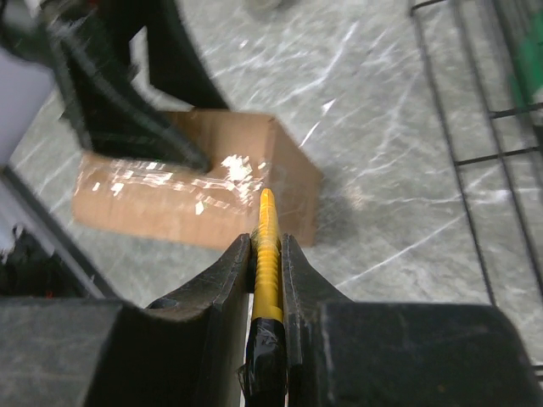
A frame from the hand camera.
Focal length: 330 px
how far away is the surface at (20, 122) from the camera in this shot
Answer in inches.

26.4in

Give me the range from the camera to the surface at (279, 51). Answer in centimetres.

49.0cm

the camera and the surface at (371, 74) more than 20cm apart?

yes

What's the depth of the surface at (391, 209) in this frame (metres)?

0.405m

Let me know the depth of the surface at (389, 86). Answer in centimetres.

42.8cm

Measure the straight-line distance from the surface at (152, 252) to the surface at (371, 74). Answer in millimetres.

409mm

